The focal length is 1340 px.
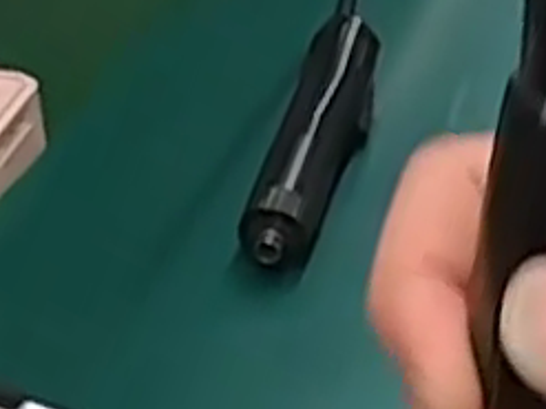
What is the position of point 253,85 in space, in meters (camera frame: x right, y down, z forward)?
(-0.018, -0.107, 1.200)

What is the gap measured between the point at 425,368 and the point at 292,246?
0.410 m

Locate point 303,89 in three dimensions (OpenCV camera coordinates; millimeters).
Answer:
(16, -60, 697)

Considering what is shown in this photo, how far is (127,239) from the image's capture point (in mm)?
1172

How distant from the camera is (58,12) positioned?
1.169 meters

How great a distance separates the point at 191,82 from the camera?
3.941 feet

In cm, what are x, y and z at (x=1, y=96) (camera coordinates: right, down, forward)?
(-14.5, -5.8, 71.9)

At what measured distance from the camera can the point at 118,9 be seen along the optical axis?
1.164 m

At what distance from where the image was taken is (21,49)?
118.9 centimetres

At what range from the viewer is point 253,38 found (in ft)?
3.839

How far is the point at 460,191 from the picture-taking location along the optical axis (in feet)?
0.704

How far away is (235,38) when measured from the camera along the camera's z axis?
3.844 ft

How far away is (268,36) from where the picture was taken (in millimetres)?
1167
